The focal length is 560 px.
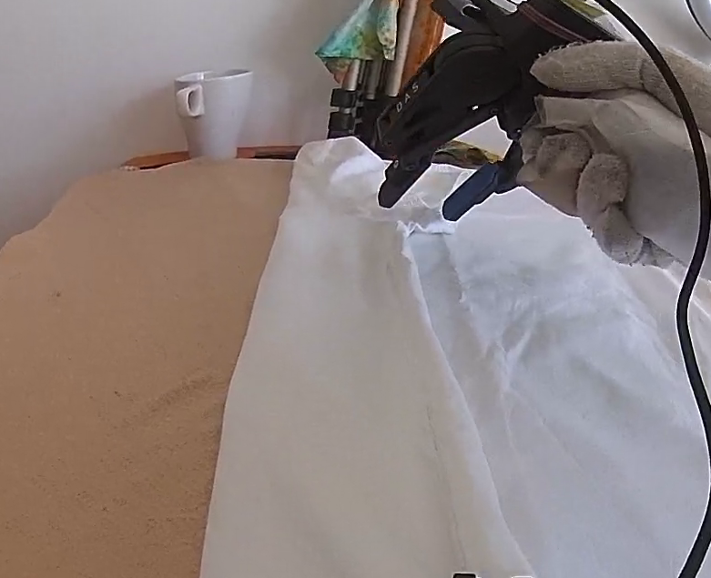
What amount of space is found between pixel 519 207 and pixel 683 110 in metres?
0.298

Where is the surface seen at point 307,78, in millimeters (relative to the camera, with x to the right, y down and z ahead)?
(-65, -246, 621)

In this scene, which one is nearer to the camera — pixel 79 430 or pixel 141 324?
pixel 79 430

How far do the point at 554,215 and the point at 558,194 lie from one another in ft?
0.811

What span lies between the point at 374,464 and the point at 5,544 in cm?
15.6

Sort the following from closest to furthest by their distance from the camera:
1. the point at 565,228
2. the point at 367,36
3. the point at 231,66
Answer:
the point at 565,228 < the point at 367,36 < the point at 231,66

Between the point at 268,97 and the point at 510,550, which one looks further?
the point at 268,97

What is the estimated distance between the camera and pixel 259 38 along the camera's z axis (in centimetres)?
59.6

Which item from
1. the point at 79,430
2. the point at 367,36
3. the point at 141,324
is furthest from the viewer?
the point at 367,36

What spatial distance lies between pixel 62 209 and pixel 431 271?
35.1 cm

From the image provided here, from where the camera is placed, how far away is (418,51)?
1.852 ft

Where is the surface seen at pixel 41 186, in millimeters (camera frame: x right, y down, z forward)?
(-424, -163, 666)

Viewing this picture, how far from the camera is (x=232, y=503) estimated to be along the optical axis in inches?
7.59

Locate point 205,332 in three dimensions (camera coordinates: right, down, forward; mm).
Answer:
(-81, 20, 294)

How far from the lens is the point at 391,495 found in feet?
0.643

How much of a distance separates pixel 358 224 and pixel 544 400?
0.206 m

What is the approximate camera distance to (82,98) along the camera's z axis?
616 mm

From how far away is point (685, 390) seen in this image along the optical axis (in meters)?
0.263

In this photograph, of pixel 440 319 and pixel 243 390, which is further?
pixel 440 319

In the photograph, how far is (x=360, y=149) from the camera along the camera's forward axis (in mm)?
519

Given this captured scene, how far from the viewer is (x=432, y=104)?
285 millimetres

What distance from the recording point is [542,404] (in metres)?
0.246

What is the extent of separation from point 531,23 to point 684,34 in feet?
1.619
